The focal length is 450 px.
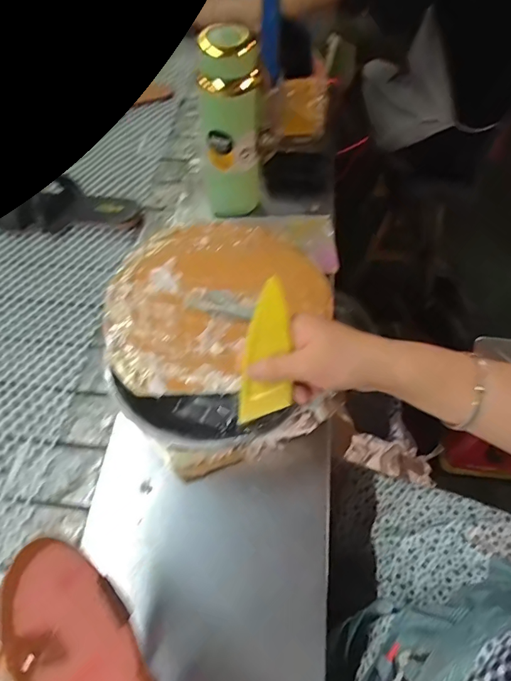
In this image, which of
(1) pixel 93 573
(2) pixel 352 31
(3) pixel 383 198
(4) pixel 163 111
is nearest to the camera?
(1) pixel 93 573

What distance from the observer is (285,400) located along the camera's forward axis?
405mm

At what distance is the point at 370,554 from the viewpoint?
53.1 cm

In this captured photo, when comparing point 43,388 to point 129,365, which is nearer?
point 129,365

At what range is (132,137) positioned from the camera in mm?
872

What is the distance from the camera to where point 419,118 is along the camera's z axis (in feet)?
3.383

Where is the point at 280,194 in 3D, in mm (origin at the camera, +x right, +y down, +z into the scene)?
(41, -242, 740)

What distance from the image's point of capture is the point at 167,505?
0.462 meters

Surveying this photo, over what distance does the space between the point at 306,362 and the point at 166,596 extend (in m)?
0.263

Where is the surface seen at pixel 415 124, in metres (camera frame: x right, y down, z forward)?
(0.375, -0.506, 1.043)

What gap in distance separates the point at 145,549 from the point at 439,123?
103.4 cm

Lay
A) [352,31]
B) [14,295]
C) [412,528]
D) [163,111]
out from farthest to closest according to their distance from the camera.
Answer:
1. [352,31]
2. [163,111]
3. [14,295]
4. [412,528]

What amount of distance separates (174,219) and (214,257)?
20.2 cm

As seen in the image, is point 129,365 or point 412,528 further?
point 412,528

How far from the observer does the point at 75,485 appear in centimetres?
49.8

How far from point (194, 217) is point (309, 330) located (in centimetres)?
39.4

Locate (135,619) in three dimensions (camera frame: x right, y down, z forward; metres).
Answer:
(-0.110, 0.255, 0.407)

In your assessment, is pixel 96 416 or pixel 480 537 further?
pixel 96 416

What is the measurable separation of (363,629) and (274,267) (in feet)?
1.298

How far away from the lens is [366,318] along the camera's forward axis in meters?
1.304

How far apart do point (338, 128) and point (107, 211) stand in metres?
0.772

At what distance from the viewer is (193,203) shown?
2.336ft

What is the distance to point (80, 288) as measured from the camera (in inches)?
25.48
